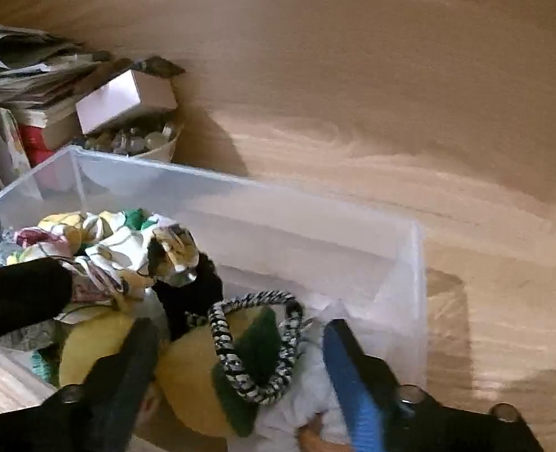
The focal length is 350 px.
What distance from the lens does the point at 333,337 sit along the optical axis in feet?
0.36

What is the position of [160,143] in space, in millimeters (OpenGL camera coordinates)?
(-102, 73, -285)

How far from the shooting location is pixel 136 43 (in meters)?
0.30

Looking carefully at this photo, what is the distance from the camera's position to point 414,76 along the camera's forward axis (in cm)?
26.8

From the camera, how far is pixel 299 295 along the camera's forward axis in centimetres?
22.7

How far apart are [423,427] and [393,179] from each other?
0.945 ft

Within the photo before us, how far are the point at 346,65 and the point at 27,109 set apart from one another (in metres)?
0.29

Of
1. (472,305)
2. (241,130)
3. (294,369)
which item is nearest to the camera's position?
(294,369)

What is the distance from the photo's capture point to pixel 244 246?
229 mm

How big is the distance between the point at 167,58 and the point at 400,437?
0.35 m

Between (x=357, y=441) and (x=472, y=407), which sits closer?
(x=357, y=441)

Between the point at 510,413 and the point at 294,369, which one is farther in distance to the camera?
the point at 294,369

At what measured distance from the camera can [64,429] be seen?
55mm

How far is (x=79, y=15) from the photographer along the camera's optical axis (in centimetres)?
28.6

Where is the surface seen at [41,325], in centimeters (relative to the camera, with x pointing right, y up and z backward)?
(-10.1, -4.2, -11.9)

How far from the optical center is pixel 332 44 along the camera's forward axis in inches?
10.65

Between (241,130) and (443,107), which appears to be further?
(241,130)

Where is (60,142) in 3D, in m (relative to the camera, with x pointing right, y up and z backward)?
(-0.205, 0.084, -0.276)

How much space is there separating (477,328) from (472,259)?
83mm

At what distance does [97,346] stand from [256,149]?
0.888 ft

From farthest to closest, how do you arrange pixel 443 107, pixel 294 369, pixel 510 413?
pixel 443 107 > pixel 294 369 > pixel 510 413

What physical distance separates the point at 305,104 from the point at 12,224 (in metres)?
0.26

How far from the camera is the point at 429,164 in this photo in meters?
0.31
